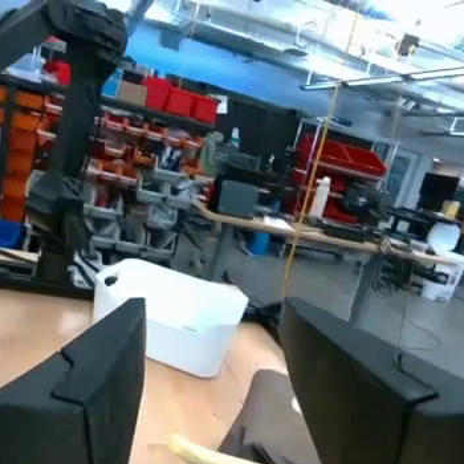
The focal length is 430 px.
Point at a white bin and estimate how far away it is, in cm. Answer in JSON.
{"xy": [192, 305], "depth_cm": 64.9}
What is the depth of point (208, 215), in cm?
229.7
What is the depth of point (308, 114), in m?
5.074
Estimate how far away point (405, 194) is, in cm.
519.8
